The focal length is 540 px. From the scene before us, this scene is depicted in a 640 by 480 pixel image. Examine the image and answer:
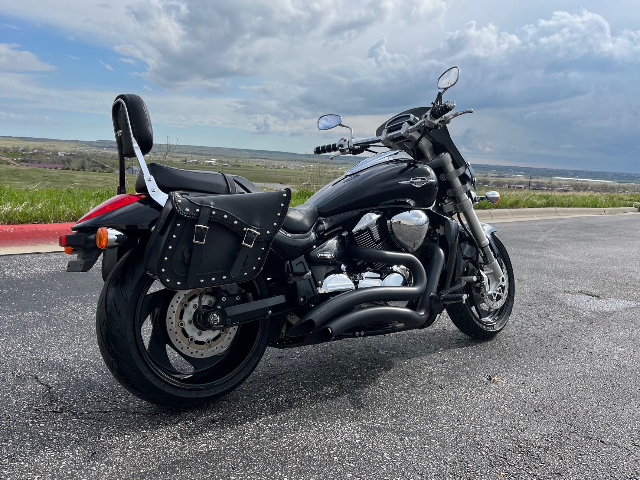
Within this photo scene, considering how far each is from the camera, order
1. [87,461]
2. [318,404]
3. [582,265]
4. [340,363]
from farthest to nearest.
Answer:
[582,265], [340,363], [318,404], [87,461]

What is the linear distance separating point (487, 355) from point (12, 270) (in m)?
4.19

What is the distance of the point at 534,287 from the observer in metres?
5.55

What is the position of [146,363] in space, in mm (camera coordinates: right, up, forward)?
(-780, -556, 2446)

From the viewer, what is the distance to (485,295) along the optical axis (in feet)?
12.5

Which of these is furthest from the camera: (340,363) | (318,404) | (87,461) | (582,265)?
(582,265)

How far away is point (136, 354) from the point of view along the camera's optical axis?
2.41 metres

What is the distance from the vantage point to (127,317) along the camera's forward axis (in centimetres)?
237

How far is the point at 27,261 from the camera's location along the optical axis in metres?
5.35

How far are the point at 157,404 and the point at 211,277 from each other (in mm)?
665

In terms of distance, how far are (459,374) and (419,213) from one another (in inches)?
39.2

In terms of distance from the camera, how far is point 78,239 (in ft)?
7.60

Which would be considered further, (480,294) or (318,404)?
(480,294)

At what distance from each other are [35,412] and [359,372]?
1.71 m

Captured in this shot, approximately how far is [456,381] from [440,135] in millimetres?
1505

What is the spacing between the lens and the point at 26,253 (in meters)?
5.68

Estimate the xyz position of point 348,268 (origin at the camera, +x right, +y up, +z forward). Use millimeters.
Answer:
(161, -159, 3053)

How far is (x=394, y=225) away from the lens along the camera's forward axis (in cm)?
308

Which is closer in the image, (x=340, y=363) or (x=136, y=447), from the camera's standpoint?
(x=136, y=447)

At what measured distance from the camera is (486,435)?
8.42 feet

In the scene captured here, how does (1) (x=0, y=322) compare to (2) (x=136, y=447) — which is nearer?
(2) (x=136, y=447)

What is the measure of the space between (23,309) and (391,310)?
2.75m

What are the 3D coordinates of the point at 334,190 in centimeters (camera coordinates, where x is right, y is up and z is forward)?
(8, 28, 307)
